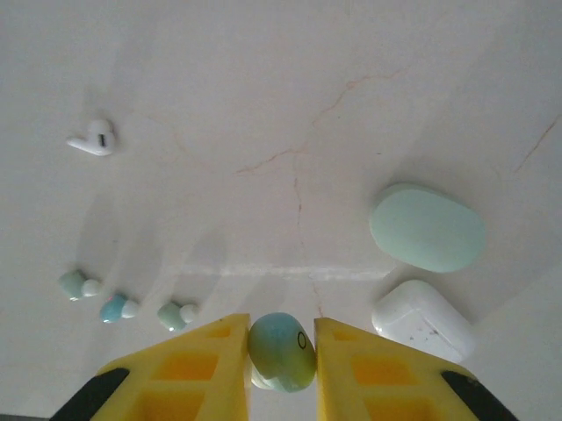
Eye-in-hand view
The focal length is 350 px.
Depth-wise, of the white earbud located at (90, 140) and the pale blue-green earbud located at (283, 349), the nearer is the pale blue-green earbud.
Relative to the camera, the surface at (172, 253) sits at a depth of 236 millimeters.
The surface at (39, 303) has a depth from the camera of 269 millimeters.
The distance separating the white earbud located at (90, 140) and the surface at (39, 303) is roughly 148 millimeters.
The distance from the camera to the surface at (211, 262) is 234 millimeters.
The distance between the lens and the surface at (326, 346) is 74 millimeters.
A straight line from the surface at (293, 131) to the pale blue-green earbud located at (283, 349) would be 141 millimeters long.
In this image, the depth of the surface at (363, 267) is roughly 217 millimeters.
